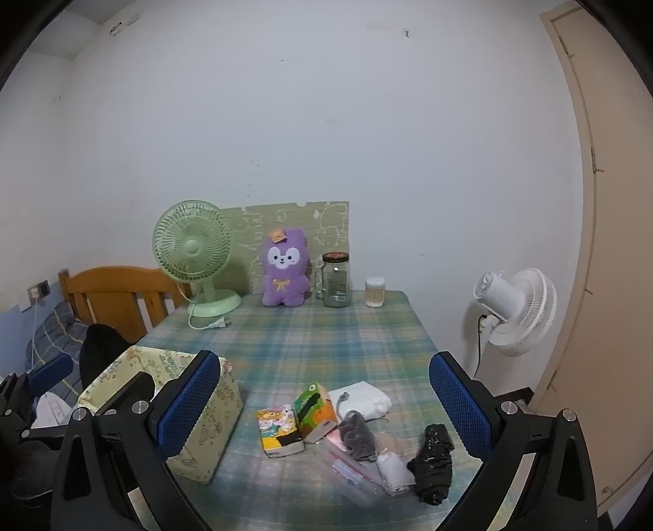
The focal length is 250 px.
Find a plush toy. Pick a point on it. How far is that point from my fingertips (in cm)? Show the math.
Where the fingertips would meet: pixel (326, 350), depth ≈ 12.9 cm
Plush toy: pixel (283, 273), depth ≈ 68.0 cm
Forward = object depth − fingertip depth = 68.0 − 12.9 = 55.1 cm
Right of the fingertips ≈ -11.2 cm
Down from the fingertips ≈ -5.7 cm
Straight-line distance = √(forward² + right² + down²) = √(55.1² + (-11.2)² + (-5.7)²) = 56.5 cm
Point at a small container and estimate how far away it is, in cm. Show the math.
Location: (375, 292)
Edges: (375, 277), (375, 307)
Size in pixels = 307 − 277 = 30 px
Physical size ≈ 8.2 cm
Depth = focal length × physical size / size in pixels = 250 × 8.2 / 30 = 68.3 cm
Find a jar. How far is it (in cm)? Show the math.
Location: (336, 280)
Edges: (331, 251), (335, 307)
Size in pixels = √((335 − 331)² + (307 − 251)²) = 56 px
Physical size ≈ 15.0 cm
Depth = focal length × physical size / size in pixels = 250 × 15.0 / 56 = 67.0 cm
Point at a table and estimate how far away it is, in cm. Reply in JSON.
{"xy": [309, 339], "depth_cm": 54.0}
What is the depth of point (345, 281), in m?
0.674
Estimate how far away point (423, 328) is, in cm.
55.1
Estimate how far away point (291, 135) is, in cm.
64.5
